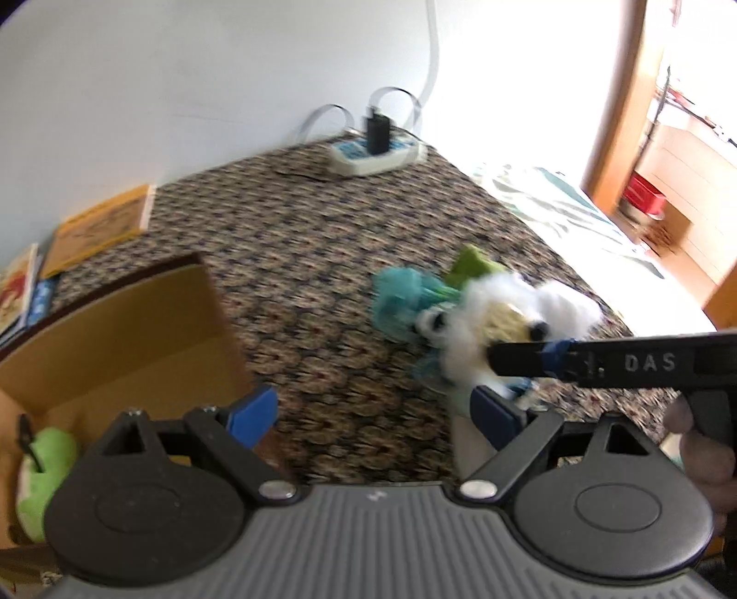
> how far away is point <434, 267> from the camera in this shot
Roughly 42.0 centimetres from the viewpoint.
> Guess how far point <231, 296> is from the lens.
About 38.6 centimetres from the camera.
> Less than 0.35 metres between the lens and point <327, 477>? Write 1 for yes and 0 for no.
1
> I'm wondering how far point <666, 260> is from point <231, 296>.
The distance is about 258.3 centimetres.
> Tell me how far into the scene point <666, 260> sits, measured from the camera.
Roughly 174.3 centimetres.
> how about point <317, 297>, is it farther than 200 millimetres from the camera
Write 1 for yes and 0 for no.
1
